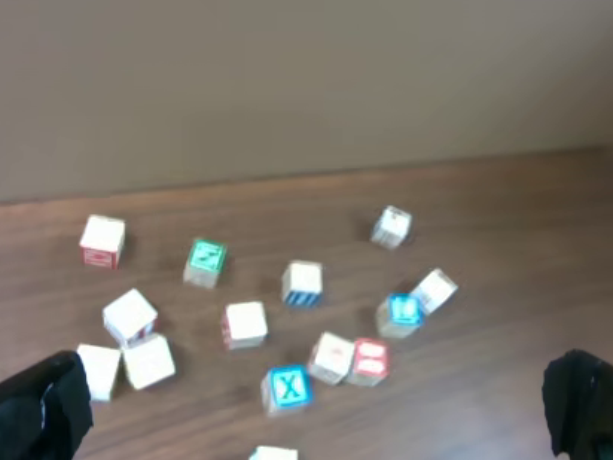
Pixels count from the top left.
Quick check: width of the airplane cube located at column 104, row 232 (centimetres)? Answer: 3.4 cm.
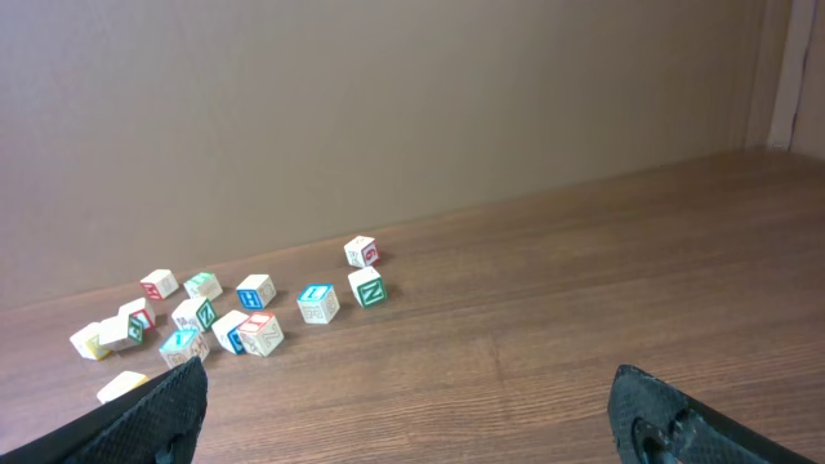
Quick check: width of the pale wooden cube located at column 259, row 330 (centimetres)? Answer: 3.9 cm.
